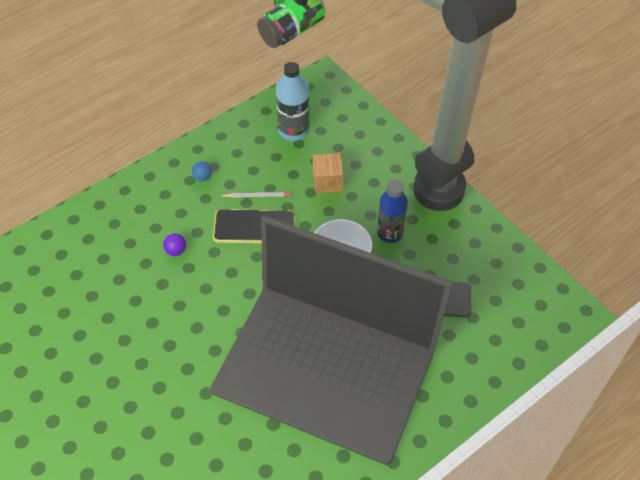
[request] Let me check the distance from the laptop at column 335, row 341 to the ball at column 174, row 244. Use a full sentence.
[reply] The actual distance between the laptop at column 335, row 341 and the ball at column 174, row 244 is close to 0.35 m.
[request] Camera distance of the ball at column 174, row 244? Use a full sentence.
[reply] Measured from the camera, the ball at column 174, row 244 is 1.59 m away.
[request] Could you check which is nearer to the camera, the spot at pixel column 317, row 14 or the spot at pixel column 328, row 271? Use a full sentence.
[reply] Measured from the camera, the closer of the spot at pixel column 317, row 14 and the spot at pixel column 328, row 271 is the spot at pixel column 328, row 271.
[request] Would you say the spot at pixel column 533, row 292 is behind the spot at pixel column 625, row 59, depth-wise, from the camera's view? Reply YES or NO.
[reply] NO
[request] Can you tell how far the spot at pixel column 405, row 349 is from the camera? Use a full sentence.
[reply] The z-distance from the camera to the spot at pixel column 405, row 349 is 1.51 m.
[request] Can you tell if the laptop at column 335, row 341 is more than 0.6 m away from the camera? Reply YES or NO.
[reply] YES
